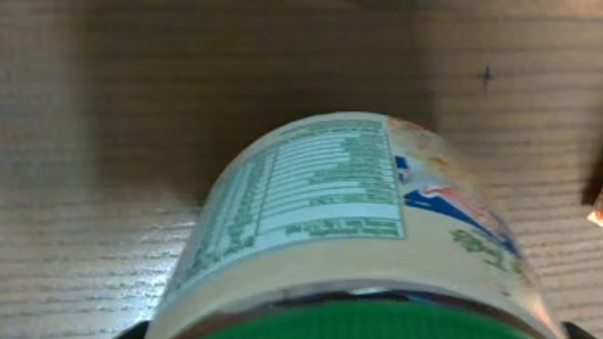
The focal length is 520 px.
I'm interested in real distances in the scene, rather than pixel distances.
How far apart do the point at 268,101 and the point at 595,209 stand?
0.100 m

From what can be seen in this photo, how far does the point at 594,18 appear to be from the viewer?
0.142 metres

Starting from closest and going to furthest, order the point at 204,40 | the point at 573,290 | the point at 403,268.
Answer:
the point at 403,268 → the point at 204,40 → the point at 573,290

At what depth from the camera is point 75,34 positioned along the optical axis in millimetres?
124

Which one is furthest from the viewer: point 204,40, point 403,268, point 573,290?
point 573,290

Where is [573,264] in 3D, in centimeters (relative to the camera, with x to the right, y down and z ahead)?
(8.5, 3.0, 15.4)

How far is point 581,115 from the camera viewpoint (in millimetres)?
146

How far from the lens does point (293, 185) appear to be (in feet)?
0.285

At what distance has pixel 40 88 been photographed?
12.5 cm

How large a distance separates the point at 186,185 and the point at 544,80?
103mm

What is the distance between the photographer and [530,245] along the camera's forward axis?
0.495ft

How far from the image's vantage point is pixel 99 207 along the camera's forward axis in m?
0.131

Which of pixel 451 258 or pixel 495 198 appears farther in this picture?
pixel 495 198

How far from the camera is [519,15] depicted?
13.8 cm

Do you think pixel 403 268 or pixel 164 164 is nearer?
pixel 403 268

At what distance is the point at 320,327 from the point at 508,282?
1.15 inches

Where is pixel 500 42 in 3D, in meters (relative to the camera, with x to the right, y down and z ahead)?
(0.055, -0.035, 0.139)

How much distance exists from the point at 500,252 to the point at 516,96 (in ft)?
0.260

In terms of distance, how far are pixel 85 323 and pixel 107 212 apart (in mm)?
29

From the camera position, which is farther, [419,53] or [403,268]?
[419,53]

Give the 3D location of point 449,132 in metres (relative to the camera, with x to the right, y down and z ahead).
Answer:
(0.041, -0.010, 0.141)

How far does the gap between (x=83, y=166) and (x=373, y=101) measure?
74 mm

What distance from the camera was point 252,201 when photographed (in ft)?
0.289
